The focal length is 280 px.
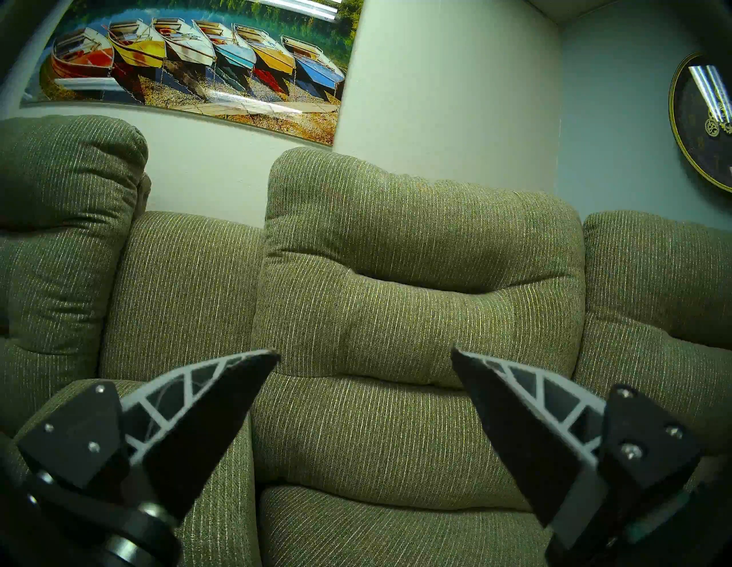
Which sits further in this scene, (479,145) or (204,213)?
(479,145)

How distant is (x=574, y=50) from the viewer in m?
1.113

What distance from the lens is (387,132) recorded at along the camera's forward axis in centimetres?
98.0

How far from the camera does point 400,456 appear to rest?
1.437 feet

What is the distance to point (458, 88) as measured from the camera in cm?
104.7

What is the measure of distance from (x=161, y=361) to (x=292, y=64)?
0.950 meters

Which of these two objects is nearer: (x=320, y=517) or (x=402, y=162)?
(x=320, y=517)

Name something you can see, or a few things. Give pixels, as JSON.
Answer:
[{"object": "round wall clock", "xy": [701, 119]}]

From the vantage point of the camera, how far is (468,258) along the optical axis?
549mm

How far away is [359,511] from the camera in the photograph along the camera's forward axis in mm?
409

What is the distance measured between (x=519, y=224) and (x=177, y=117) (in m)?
0.991

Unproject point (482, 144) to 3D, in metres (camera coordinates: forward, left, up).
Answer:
(1.117, -0.511, 0.567)

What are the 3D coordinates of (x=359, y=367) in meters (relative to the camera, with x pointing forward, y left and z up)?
(0.510, 0.004, -0.166)

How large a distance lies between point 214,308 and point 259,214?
0.419 meters

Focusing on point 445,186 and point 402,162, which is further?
point 402,162

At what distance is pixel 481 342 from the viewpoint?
48.2 cm

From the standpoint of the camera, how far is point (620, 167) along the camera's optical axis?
93.4cm

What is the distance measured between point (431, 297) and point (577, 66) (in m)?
1.584
